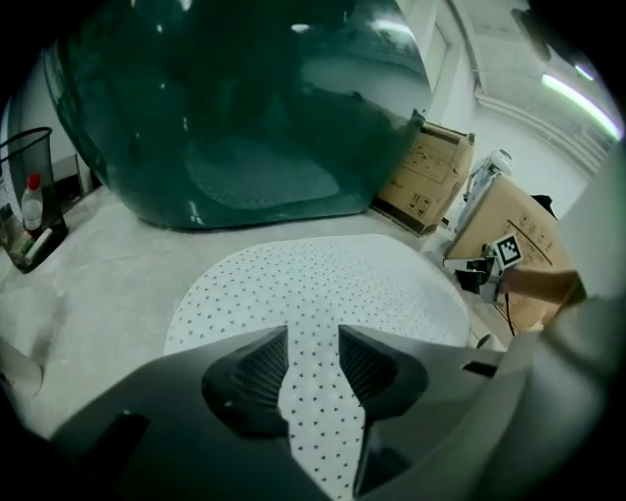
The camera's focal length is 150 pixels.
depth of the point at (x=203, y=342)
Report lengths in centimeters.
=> About 12.2 cm
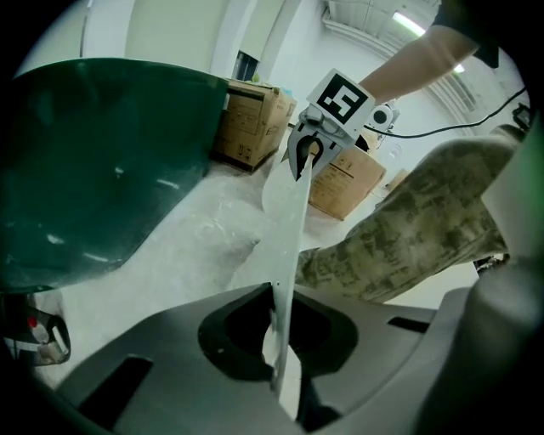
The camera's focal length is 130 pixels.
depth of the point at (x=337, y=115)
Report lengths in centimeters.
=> About 15.2 cm
